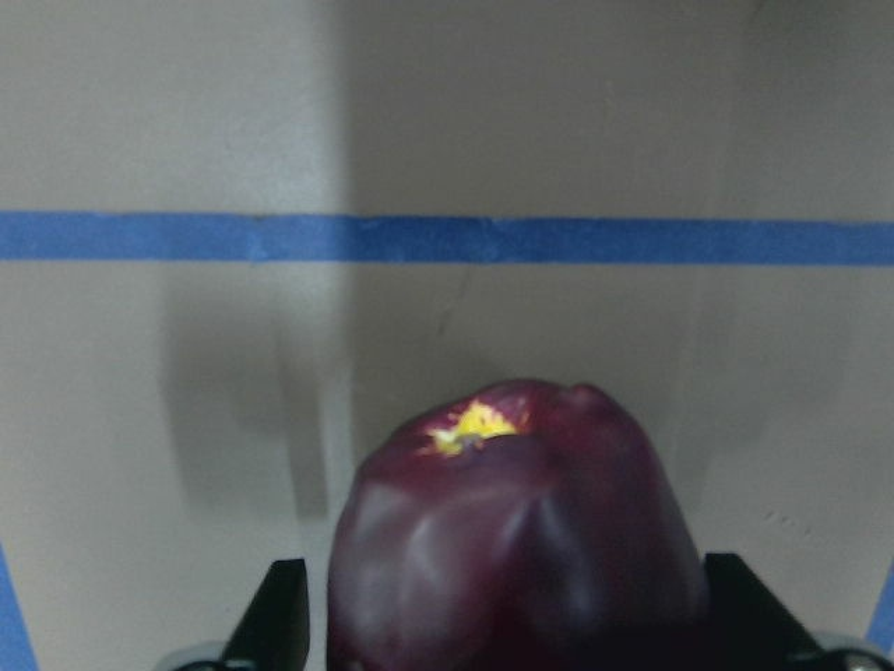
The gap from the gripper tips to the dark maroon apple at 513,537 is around 6 centimetres.
